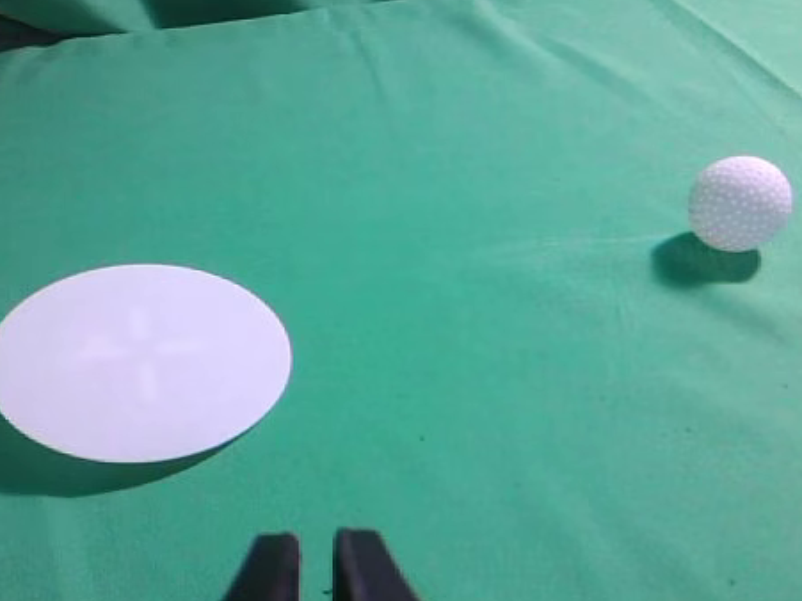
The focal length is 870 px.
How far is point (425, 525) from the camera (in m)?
0.280
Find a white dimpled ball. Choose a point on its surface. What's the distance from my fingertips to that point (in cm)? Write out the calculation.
Where the fingertips would meet: pixel (320, 599), depth: about 12.0 cm
White dimpled ball: pixel (740, 207), depth: about 35.1 cm
Forward = object depth - fingertip depth = 35.1 - 12.0 = 23.1 cm
Right of the fingertips: about 17.1 cm
Down from the fingertips: about -9.6 cm
Total distance = sqrt(forward^2 + right^2 + down^2) = sqrt(23.1^2 + 17.1^2 + (-9.6)^2) = 30.3 cm
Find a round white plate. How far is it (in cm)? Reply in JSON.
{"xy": [128, 363], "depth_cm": 34.3}
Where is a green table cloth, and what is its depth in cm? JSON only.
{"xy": [598, 425], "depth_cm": 30.7}
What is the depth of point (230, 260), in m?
0.410
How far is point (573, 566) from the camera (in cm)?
26.4
